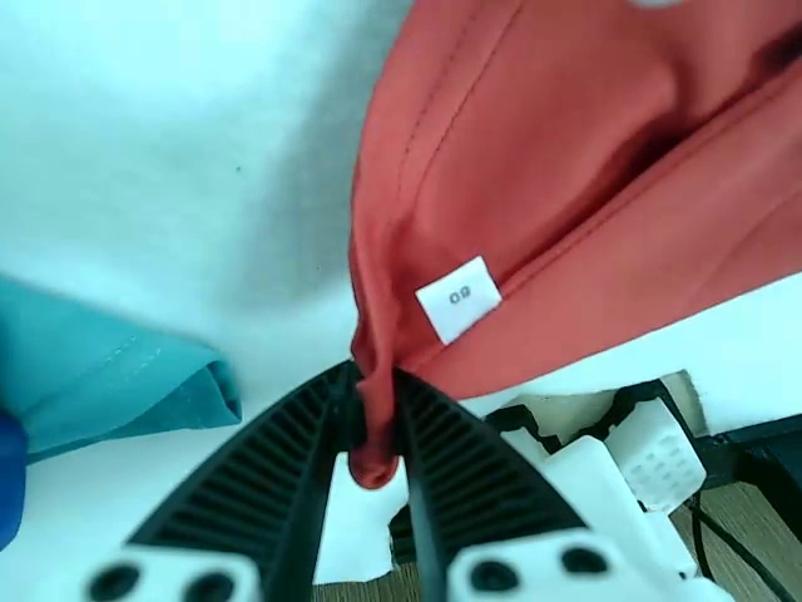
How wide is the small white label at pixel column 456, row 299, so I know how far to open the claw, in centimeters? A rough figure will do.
About 2 centimeters

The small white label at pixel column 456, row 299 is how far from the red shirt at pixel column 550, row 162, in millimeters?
About 42 millimeters

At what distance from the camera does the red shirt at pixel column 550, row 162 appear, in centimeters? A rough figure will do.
About 14 centimeters

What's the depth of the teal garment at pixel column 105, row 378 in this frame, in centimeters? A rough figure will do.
About 14 centimeters

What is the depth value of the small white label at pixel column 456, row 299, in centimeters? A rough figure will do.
About 15 centimeters

